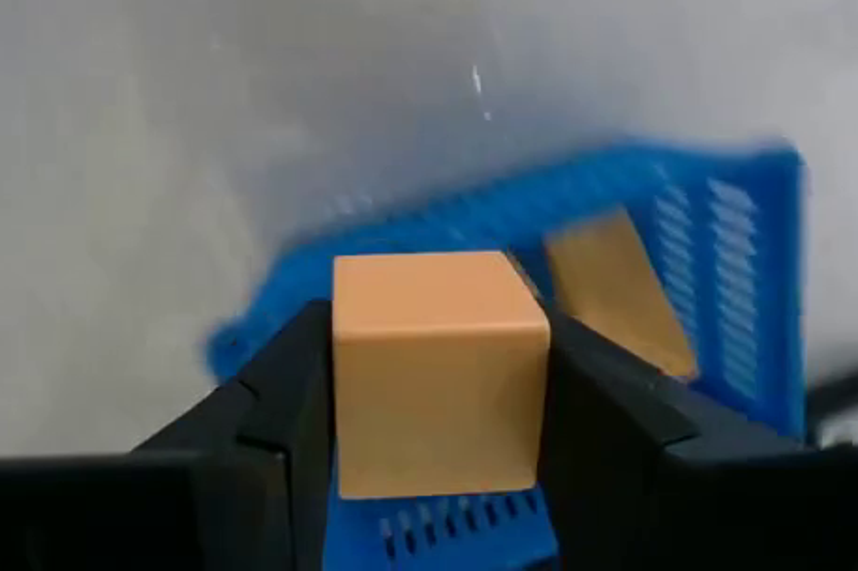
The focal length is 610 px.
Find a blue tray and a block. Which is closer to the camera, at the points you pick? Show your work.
Blue tray: pixel (710, 201), depth ≈ 16.8 cm
Block: pixel (438, 316), depth ≈ 8.9 cm
Compare the depths: 8.9 < 16.8
Answer: block
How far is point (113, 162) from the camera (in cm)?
18.3
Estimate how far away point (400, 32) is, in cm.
17.8
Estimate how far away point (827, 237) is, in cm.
22.2
